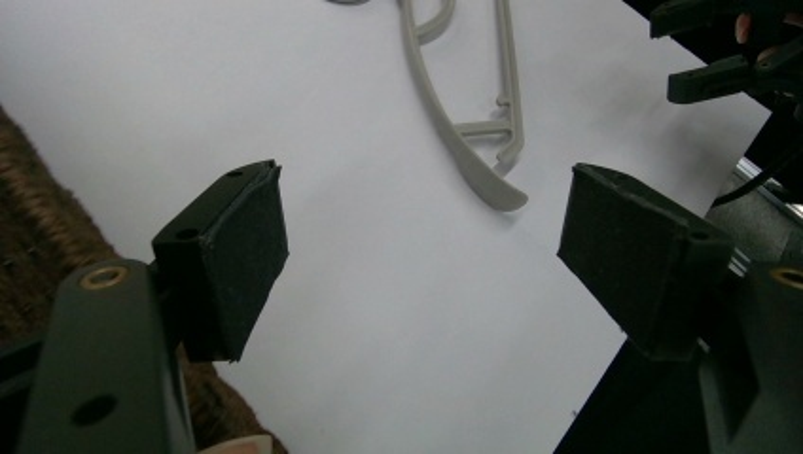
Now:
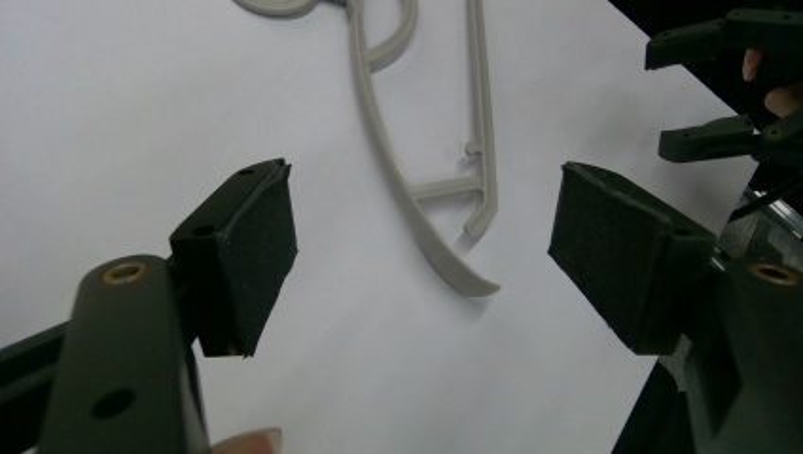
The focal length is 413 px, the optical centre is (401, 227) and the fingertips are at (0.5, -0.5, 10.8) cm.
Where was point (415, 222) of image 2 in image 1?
[458, 150]
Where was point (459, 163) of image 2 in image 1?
[491, 114]
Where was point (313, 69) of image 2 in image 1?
[373, 40]
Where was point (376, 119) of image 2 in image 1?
[424, 76]
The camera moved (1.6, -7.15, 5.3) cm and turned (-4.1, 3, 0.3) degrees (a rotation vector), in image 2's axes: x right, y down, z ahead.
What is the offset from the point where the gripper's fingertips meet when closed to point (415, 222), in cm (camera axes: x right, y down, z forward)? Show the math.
Same point in image 1: (458, 150)
Lens distortion: small
Corrected for the turn = (458, 150) rotated by (4.1, -3, -0.3) degrees = (436, 119)
Shift in y = 119 − 222 = -103 px
Pixels from centre = 119 − 227 = -108 px
Depth = (focal length × move down − pixels from centre × move ahead) / shift = (413 × (-7.15) − (-108) × 5.3) / (-103) = (-2952.95 − (-572.4)) / (-103) = -2380.55 / (-103) = 23.1 cm
Right of the camera = (x − centre x) × depth / focal length = (415 − 401) × 23.1 / 413 = 0.8 cm
Down from the camera = (y − centre y) × depth / focal length = (222 − 227) × 23.1 / 413 = -0.3 cm
Offset = (right, down, depth) − fingertips = (0.8, -0.3, 23.1) − (0.5, -0.5, 10.8) = (0.3, 0.2, 12.3) cm
Would closing now pinch that exact spot? no
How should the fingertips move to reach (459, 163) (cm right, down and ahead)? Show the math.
Same point in image 1: (491, 114)
Lens distortion: small
Corrected for the turn = (491, 114) rotated by (4.1, -3, -0.3) degrees = (470, 82)
Shift in y = 82 − 163 = -81 px
Pixels from centre = 82 − 227 = -145 px
Depth = (focal length × move down − pixels from centre × move ahead) / shift = (413 × (-7.15) − (-145) × 5.3) / (-81) = (-2952.95 − (-768.5)) / (-81) = -2184.45 / (-81) = 27.0 cm
Right of the camera = (x − centre x) × depth / focal length = (459 − 401) × 27.0 / 413 = 3.8 cm
Down from the camera = (y − centre y) × depth / focal length = (163 − 227) × 27.0 / 413 = -4.2 cm
Offset = (right, down, depth) − fingertips = (3.8, -4.2, 27.0) − (0.5, -0.5, 10.8) = (3.3, -3.7, 16.2) cm
Would closing now pinch that exact spot? no
